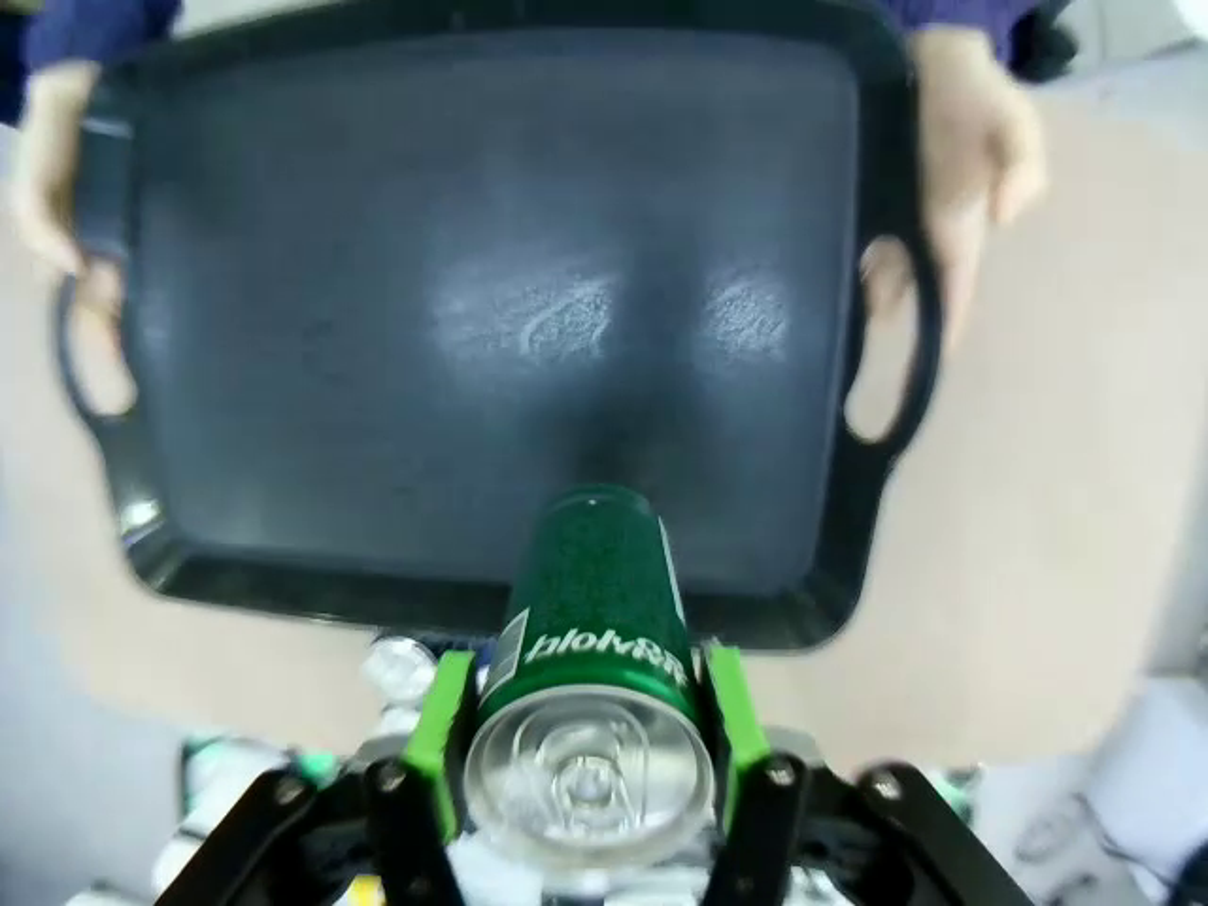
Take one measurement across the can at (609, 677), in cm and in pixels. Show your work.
True size ~ 4.5 cm
Opposite edges: (481, 700), (689, 663)
Apparent size = sqrt((689 - 481)**2 + (700 - 663)**2) = 211 px
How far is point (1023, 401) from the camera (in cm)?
46.0
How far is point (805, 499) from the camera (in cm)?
32.8
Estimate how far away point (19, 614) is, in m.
1.745
